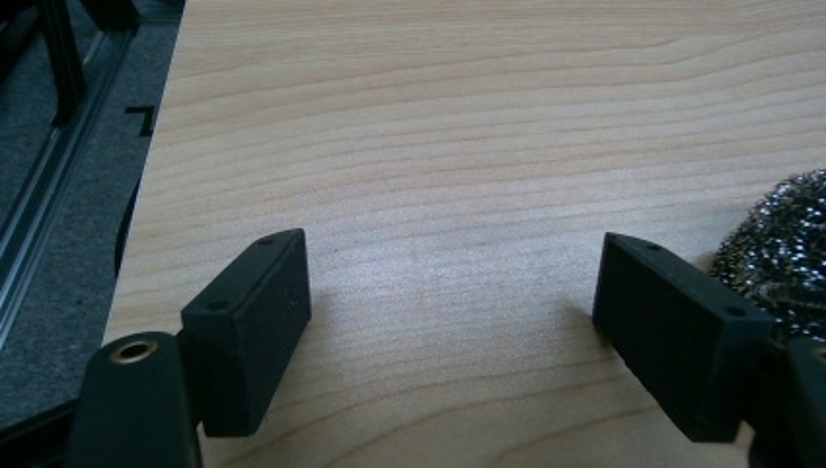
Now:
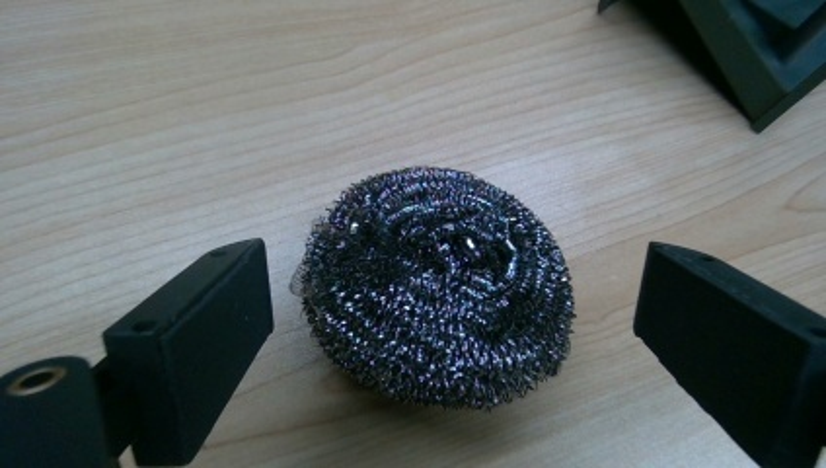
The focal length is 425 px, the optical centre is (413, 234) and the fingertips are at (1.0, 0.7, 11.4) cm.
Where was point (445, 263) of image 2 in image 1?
out of view
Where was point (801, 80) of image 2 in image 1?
out of view
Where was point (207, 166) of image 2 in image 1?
[532, 138]
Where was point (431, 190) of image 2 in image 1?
out of view
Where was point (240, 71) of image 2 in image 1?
[555, 47]
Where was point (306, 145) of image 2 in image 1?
[644, 133]
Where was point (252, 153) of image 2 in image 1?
[581, 132]
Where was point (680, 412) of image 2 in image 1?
out of view
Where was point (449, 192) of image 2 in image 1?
out of view
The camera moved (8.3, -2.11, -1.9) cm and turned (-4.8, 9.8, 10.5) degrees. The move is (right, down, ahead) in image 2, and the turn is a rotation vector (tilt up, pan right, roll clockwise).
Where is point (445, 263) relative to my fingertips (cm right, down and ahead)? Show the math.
Same point in image 1: out of view, so can't triangulate
Estimated depth ≈ 10.8 cm
Right of the camera = (x - centre x) * depth / focal length = (445 - 413) * 10.8 / 425 = 0.8 cm
Down from the camera = (y - centre y) * depth / focal length = (263 - 234) * 10.8 / 425 = 0.7 cm
From the fingertips = (right, down, depth) - fingertips = (0.8, 0.7, 10.8) - (1.0, 0.7, 11.4) = (-0.2, 0.0, -0.6) cm
If I closed now, would that point be between the fingertips? yes
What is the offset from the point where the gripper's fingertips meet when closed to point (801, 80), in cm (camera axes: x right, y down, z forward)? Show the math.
Same point in image 1: out of view, so can't triangulate
Estimated depth ≈ 16.4 cm
Right of the camera = (x - centre x) * depth / focal length = (801 - 413) * 16.4 / 425 = 15.0 cm
Down from the camera = (y - centre y) * depth / focal length = (80 - 234) * 16.4 / 425 = -5.9 cm
From the fingertips = (right, down, depth) - fingertips = (15.0, -5.9, 16.4) - (1.0, 0.7, 11.4) = (14.0, -6.6, 5.0) cm
If I closed now, would that point be between the fingertips? no
